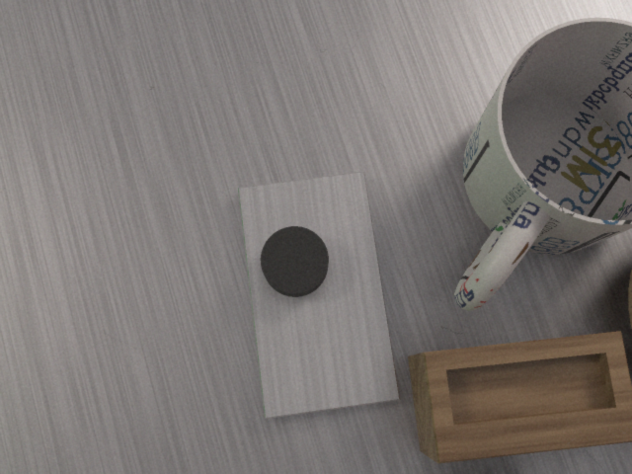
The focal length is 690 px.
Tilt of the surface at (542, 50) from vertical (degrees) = 1
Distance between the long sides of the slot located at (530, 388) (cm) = 1.8
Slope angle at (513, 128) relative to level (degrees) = 0
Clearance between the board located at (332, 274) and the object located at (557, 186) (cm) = 2.9
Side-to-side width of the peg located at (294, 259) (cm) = 2.6
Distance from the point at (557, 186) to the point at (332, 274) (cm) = 9.9
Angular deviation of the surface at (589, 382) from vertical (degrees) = 90
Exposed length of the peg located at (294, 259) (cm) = 1.1
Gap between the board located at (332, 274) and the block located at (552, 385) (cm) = 0.6
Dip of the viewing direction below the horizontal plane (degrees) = 78
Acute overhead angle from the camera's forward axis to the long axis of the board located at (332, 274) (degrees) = 8
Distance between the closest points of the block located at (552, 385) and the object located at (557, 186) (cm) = 1.2
